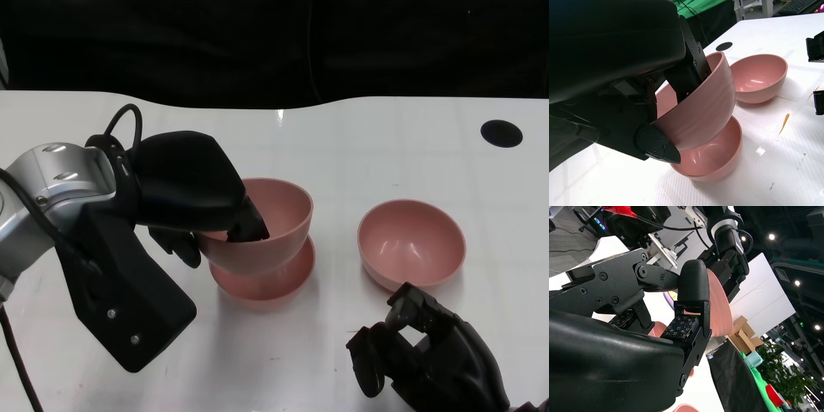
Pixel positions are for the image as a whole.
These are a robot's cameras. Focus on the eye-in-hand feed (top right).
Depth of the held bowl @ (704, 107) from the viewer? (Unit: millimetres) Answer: 122 mm
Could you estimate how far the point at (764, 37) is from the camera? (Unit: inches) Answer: 20.6 in
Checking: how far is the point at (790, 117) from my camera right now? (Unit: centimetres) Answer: 28.8 cm
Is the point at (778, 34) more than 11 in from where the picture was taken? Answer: yes
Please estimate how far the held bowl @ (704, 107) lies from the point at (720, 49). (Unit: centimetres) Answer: 51.1 cm
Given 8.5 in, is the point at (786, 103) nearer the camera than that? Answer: no
